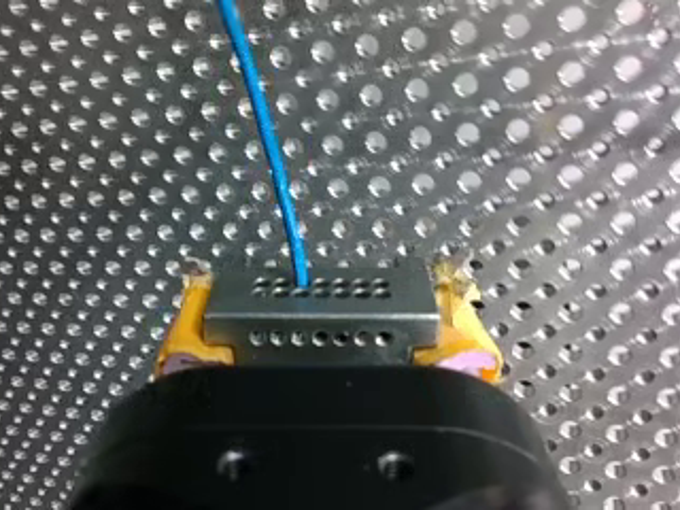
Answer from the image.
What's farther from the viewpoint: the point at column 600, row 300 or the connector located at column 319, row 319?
The point at column 600, row 300

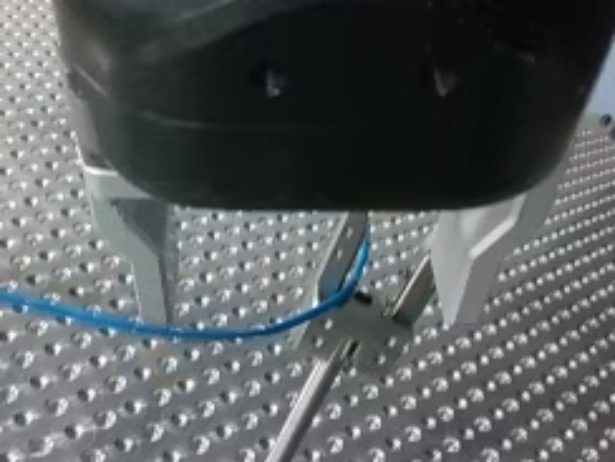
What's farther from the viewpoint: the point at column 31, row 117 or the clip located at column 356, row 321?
The point at column 31, row 117

